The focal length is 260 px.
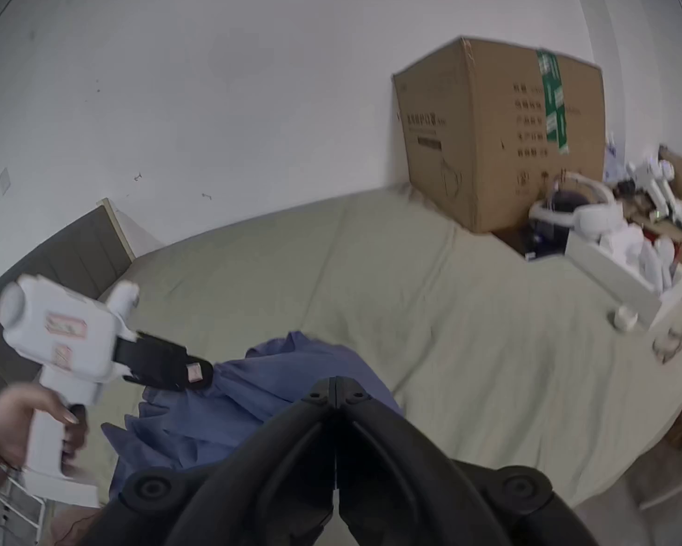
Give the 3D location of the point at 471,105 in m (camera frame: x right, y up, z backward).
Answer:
(0.299, 0.378, -0.475)

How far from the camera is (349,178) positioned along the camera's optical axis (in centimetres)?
113.2

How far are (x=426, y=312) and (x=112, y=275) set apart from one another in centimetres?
140.0

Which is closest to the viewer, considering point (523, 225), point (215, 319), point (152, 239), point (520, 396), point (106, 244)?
point (520, 396)

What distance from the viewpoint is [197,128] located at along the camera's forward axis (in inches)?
36.89

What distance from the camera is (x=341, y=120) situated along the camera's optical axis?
3.263ft

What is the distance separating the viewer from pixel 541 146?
0.51 metres

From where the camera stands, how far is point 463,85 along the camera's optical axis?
0.47m

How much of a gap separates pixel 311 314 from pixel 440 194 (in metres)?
0.61

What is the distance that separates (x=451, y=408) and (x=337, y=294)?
31.3 centimetres

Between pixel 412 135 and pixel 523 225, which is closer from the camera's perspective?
pixel 523 225

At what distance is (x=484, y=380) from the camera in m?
0.30

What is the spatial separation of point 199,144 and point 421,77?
0.94 meters

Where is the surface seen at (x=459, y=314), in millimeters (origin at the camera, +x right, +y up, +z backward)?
(200, -71, -415)

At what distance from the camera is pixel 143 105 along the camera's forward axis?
0.83 meters

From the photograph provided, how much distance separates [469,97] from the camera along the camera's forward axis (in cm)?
46.8

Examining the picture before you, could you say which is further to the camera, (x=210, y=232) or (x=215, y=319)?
(x=210, y=232)

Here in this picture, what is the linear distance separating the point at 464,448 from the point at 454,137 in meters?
0.69

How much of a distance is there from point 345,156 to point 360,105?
0.24 meters

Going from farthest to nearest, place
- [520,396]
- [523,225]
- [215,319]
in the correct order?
[523,225], [215,319], [520,396]

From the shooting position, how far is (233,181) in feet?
3.56

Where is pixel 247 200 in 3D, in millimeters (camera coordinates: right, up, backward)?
(-430, 334, -1135)

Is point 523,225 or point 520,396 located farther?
point 523,225
